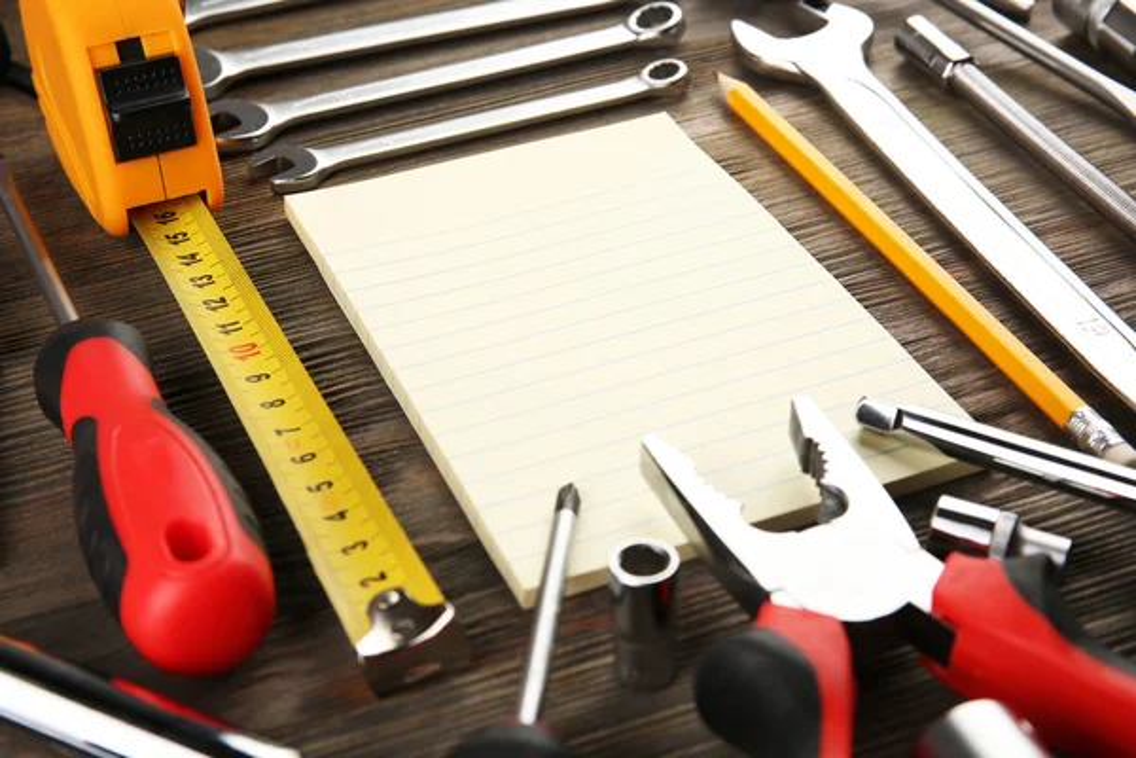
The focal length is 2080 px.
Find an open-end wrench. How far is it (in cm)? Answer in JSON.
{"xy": [464, 127], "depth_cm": 63.3}
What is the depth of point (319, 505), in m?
0.496
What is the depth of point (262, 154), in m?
0.619
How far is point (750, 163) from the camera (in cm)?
62.3
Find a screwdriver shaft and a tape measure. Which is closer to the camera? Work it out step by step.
Screwdriver shaft: pixel (548, 609), depth: about 45.5 cm
Tape measure: pixel (305, 457), depth: about 51.1 cm
Depths: 45.5 < 51.1
Closer: screwdriver shaft
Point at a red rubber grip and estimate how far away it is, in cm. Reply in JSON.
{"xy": [158, 508], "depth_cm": 45.6}
